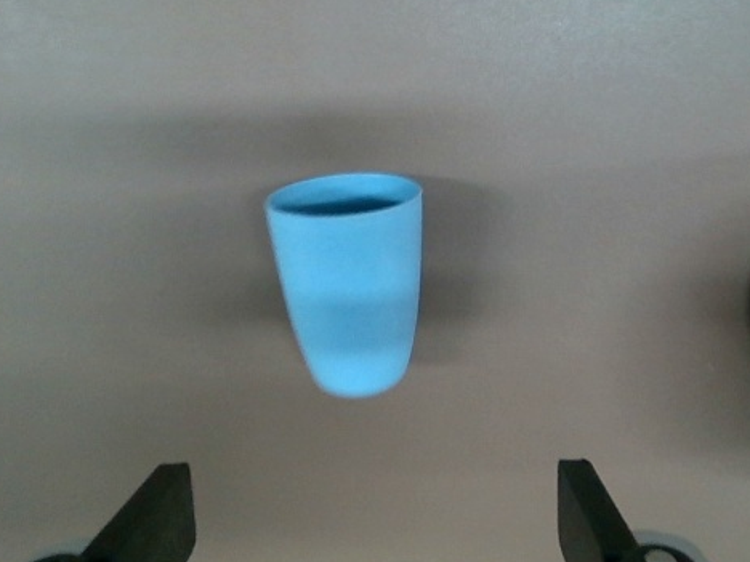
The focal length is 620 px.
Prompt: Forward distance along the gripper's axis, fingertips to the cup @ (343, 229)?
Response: About 11.7 cm.

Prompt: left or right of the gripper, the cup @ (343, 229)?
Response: Left.

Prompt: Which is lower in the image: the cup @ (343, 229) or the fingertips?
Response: The fingertips.

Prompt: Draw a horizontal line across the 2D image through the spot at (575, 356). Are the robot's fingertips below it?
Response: Yes.

